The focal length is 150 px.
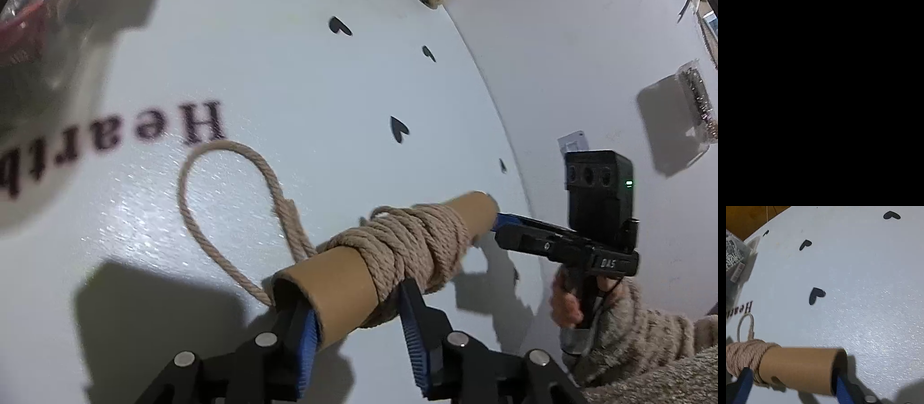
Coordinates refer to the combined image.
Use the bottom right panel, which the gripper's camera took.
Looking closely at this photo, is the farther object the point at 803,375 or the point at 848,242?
the point at 848,242

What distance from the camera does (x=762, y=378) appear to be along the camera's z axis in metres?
0.117

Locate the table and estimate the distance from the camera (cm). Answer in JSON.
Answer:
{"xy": [885, 288], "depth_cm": 14.1}

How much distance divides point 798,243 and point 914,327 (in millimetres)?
230

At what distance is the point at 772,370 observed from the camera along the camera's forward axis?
0.111m

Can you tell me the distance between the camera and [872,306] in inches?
5.55

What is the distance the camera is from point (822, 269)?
7.74 inches

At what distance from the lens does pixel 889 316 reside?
12.9cm

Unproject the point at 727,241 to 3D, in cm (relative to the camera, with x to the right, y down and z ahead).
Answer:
(-23.8, -18.3, 29.9)

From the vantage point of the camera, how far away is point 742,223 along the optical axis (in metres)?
0.940

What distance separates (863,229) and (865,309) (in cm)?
12.5

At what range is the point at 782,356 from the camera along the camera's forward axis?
11.4 centimetres

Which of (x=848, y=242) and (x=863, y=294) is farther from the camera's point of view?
(x=848, y=242)

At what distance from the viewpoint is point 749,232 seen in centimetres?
103.8

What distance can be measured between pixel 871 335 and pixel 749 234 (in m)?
1.329

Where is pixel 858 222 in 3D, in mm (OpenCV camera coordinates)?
(58, -132, 200)

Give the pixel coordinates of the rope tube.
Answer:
[800, 369]

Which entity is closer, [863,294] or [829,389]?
[829,389]

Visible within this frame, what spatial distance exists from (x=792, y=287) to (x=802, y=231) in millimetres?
134
